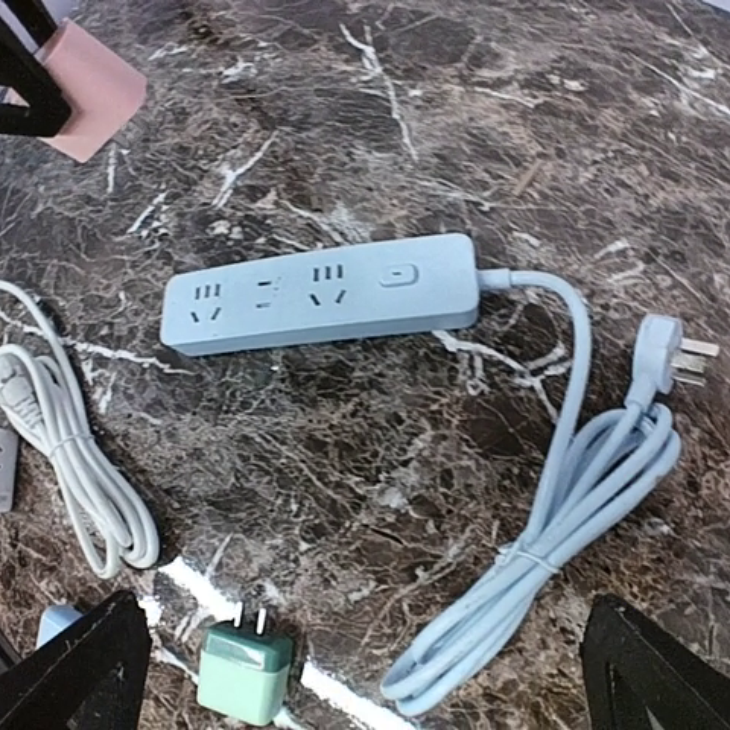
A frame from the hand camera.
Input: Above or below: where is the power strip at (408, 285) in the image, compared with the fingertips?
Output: The power strip at (408, 285) appears above the fingertips in the image.
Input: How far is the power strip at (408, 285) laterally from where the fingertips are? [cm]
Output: Something like 1.9 cm right.
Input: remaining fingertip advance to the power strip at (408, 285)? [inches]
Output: It's 7.1 in.
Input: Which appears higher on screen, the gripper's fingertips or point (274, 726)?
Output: The gripper's fingertips are higher in the photo.
